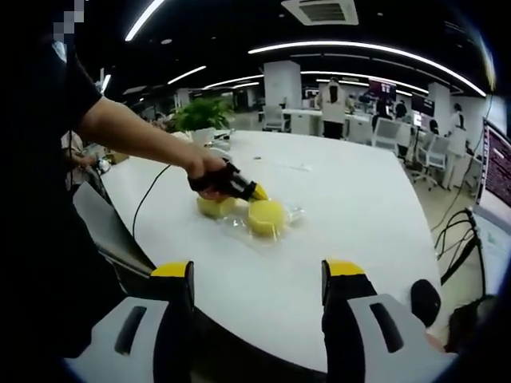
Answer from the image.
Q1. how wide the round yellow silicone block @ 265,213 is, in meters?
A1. 0.073m, roughly.

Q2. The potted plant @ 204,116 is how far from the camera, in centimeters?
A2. It's 87.7cm away.

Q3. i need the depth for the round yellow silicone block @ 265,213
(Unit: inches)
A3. Somewhere near 13.9in.

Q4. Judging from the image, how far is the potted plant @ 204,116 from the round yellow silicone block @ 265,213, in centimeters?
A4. Close to 77.5cm.

